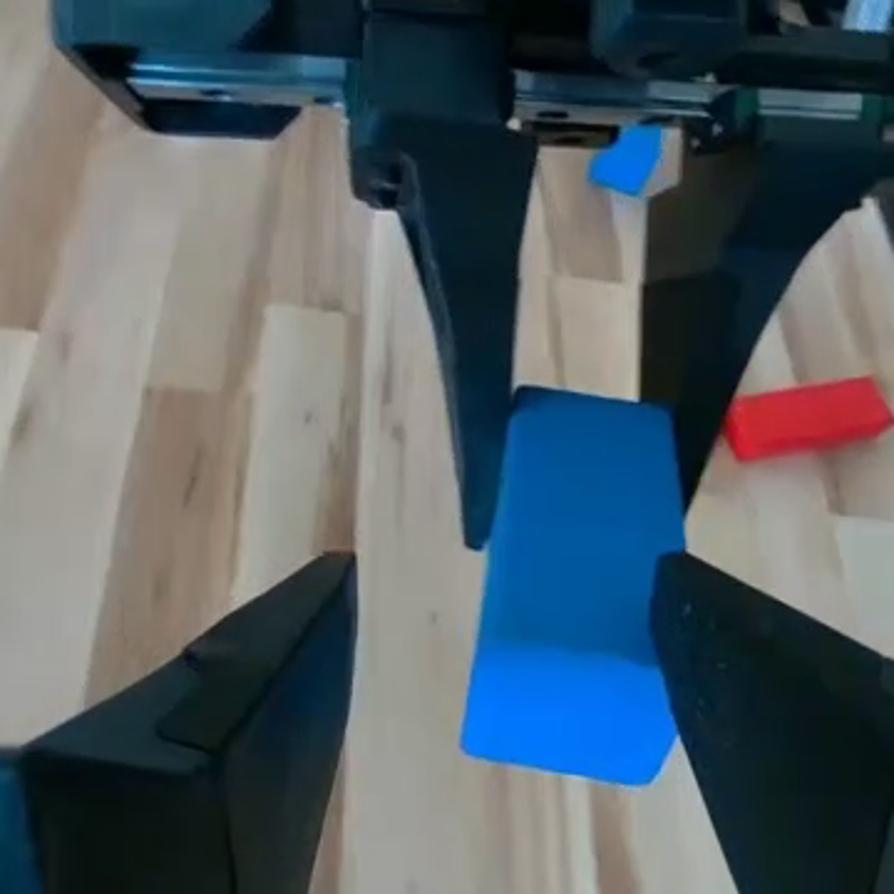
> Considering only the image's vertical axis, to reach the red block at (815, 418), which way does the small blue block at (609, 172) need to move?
down
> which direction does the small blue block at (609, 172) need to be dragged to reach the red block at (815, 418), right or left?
right
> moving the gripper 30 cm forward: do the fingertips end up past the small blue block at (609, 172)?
no
